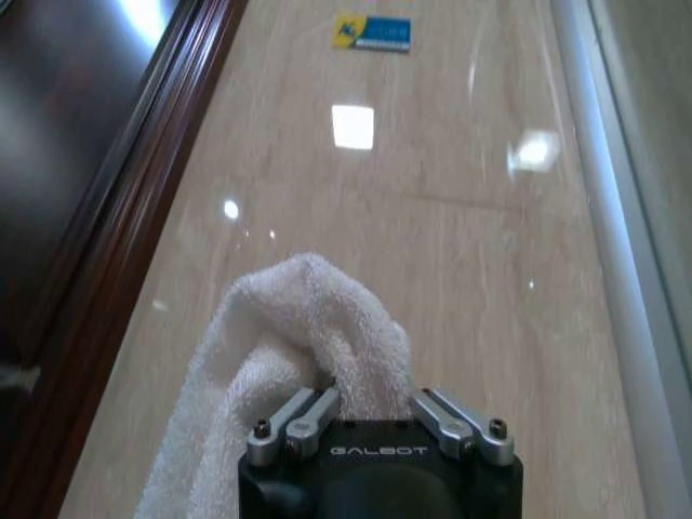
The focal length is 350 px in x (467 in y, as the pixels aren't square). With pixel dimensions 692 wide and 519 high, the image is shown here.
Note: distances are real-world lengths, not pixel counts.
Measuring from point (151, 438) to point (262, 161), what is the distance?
10.77 inches

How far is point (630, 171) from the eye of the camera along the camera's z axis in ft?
1.27

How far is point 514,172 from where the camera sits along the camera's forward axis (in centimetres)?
44.5

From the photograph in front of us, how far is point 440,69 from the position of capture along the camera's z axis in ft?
1.75

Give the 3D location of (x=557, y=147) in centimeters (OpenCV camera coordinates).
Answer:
(27.4, -11.7, 46.0)

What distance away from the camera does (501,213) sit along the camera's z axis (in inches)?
16.49

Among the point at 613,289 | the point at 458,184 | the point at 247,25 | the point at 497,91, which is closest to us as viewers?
the point at 613,289

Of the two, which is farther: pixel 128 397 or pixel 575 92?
pixel 575 92

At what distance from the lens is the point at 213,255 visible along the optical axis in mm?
406

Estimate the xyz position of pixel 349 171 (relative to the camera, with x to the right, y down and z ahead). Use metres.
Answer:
(0.000, -0.091, 0.453)

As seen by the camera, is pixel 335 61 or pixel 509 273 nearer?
pixel 509 273

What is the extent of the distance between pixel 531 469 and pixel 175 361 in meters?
0.34

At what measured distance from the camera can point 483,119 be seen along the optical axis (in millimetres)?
486

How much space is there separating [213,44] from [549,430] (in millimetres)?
549

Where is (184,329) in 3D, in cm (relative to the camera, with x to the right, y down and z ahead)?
(-17.4, 5.0, 36.9)

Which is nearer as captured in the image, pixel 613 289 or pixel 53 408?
pixel 53 408

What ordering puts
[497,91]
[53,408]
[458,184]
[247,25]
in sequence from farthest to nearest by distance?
[247,25], [497,91], [458,184], [53,408]

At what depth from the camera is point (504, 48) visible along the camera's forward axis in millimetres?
547

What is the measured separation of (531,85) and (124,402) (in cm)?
59.3

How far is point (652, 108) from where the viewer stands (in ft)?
1.31

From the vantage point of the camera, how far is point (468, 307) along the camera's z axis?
14.55 inches

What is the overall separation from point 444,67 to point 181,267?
0.43m

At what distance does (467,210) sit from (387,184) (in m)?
0.10
